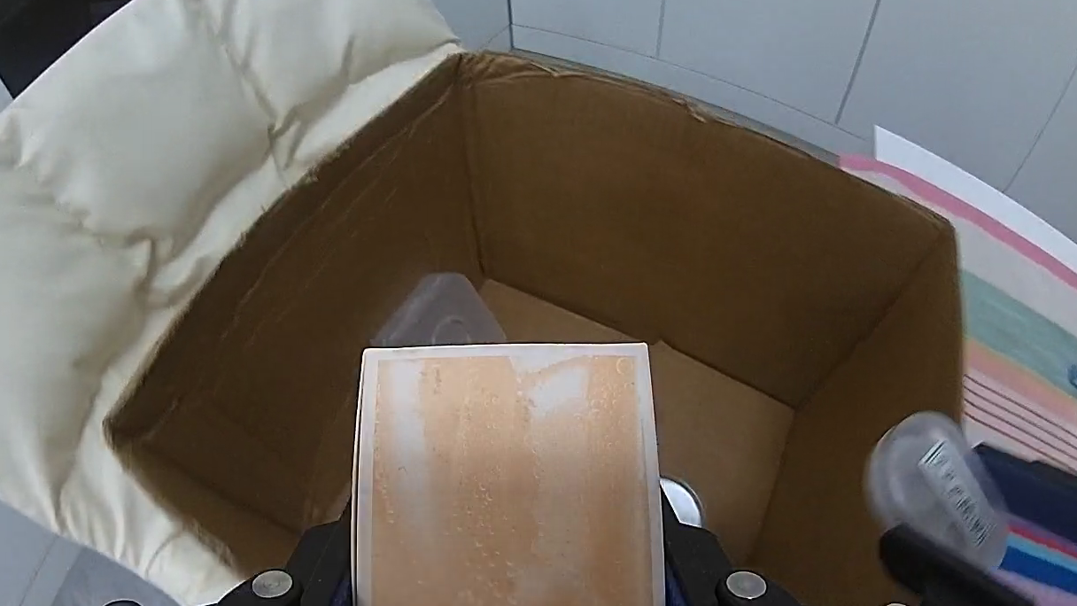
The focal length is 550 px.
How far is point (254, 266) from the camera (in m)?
0.230
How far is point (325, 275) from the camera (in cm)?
28.6
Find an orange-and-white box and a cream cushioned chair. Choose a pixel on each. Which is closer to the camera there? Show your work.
Orange-and-white box: at (509, 489), depth ≈ 8.5 cm
Cream cushioned chair: at (137, 188), depth ≈ 29.2 cm
Depths: 8.5 < 29.2
Closer: orange-and-white box
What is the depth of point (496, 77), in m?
0.292
